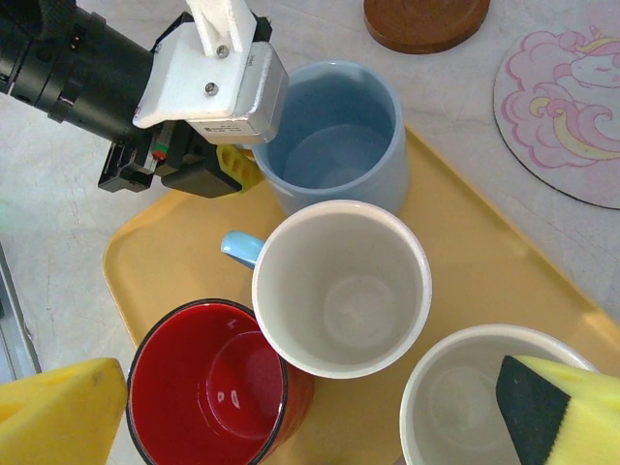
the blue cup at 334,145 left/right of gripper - right
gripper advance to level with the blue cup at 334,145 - 22 centimeters
